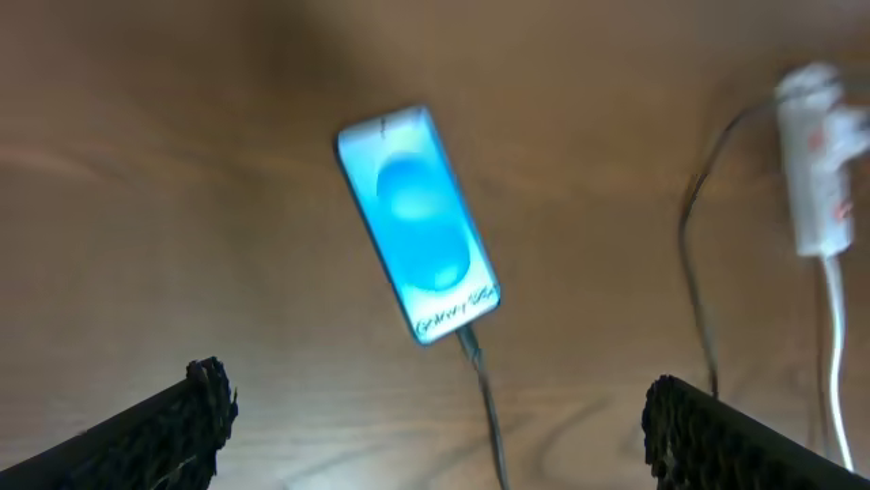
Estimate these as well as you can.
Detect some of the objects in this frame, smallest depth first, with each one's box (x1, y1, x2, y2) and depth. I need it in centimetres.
- smartphone: [337, 106, 500, 344]; 31.4 cm
- black charging cable: [457, 324, 510, 490]; 33.1 cm
- white power strip: [778, 64, 870, 471]; 45.5 cm
- white power cord: [820, 255, 854, 472]; 51.0 cm

